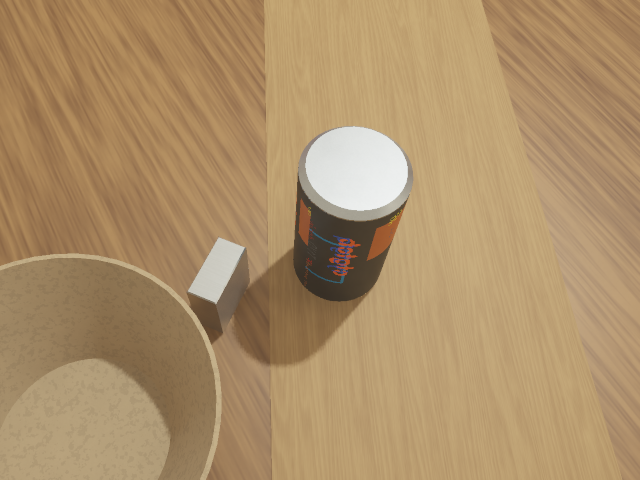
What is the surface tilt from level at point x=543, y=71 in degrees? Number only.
0
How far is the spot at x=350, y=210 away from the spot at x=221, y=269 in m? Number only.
0.101
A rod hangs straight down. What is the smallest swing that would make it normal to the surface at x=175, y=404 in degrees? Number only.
65
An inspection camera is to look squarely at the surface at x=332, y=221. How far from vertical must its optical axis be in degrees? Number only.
90
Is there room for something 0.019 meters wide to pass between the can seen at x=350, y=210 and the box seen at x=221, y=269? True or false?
True.
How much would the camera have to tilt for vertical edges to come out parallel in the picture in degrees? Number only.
61
